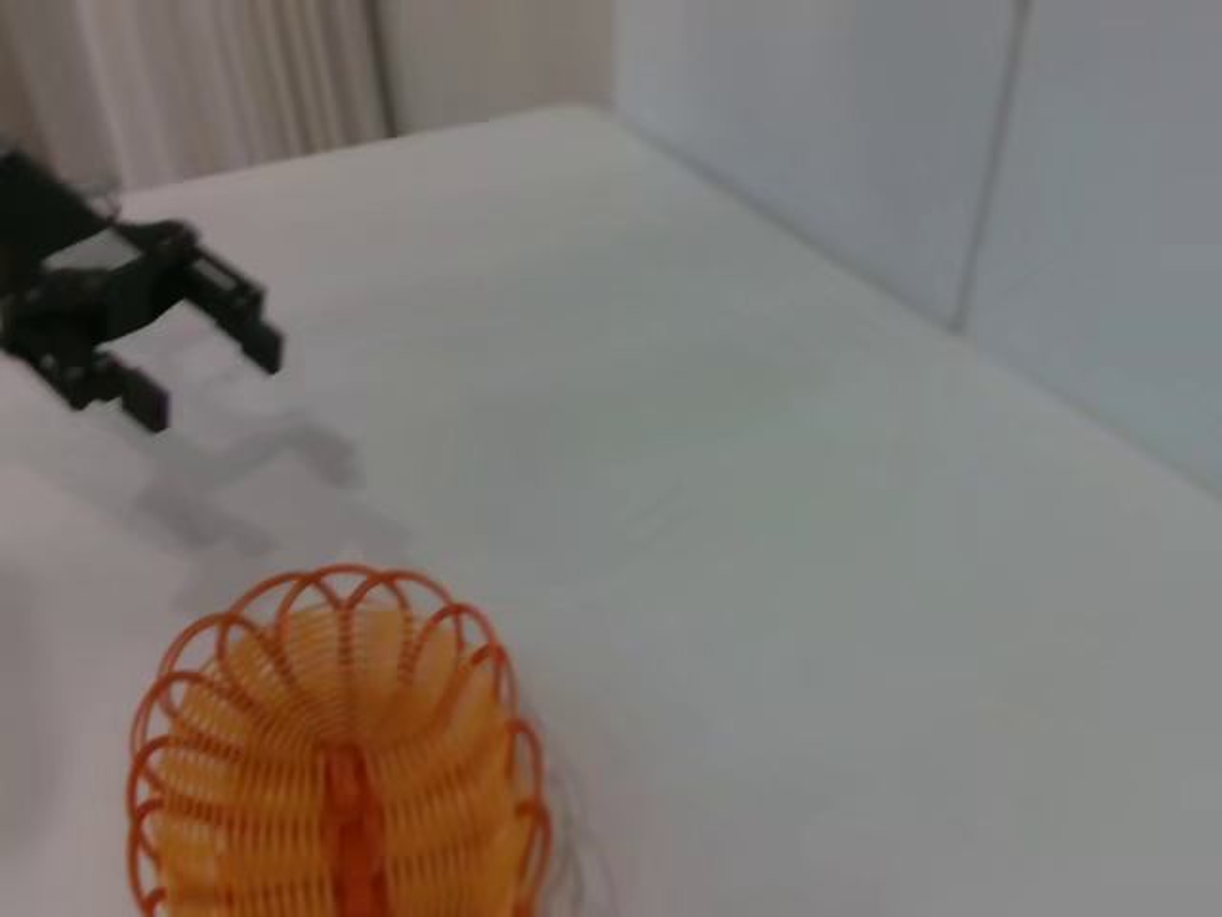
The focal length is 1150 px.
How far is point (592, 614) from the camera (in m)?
0.47
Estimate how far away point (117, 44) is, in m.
1.67
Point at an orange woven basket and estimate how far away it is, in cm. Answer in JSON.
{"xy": [340, 765], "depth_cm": 40.5}
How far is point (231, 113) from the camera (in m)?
1.78
